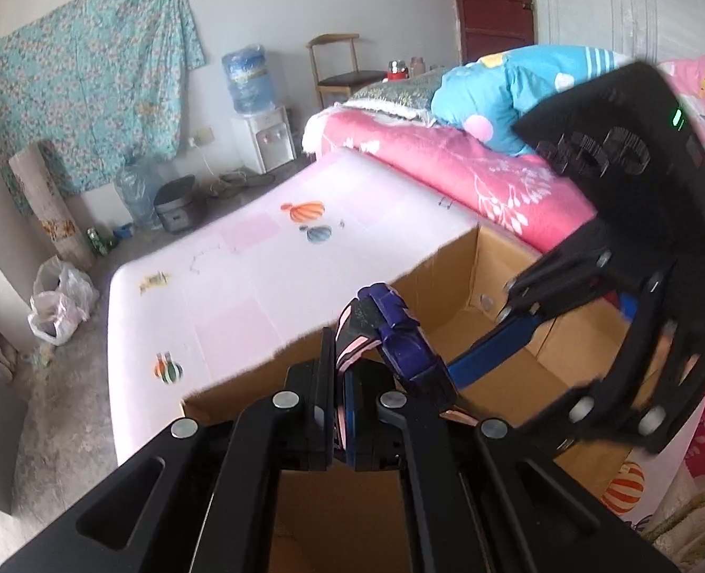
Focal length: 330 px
camera to the spot at pixel (x=138, y=325) longer than camera to the spot at pixel (x=216, y=28)? Return JSON. -> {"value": false}
What distance is the spot at pixel (x=224, y=135) from the camera at (metres)? Return JSON. -> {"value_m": 1.68}
Which sits in front relative to the camera, the spot at pixel (x=472, y=393) or the spot at pixel (x=170, y=63)? Return JSON. -> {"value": "spot at pixel (x=472, y=393)"}
